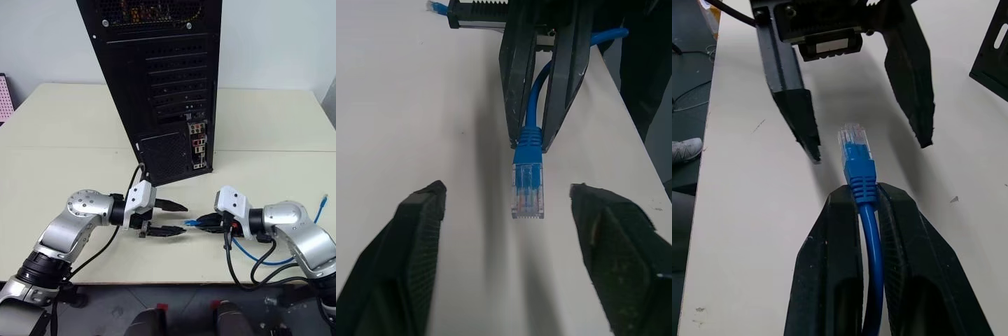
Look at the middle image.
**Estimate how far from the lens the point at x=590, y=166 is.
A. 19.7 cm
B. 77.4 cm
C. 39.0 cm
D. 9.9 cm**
A

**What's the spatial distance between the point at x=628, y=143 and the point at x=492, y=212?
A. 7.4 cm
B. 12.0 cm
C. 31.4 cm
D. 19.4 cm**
B

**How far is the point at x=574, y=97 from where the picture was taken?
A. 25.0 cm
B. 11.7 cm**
B

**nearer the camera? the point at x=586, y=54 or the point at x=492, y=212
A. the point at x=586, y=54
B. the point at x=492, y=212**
A

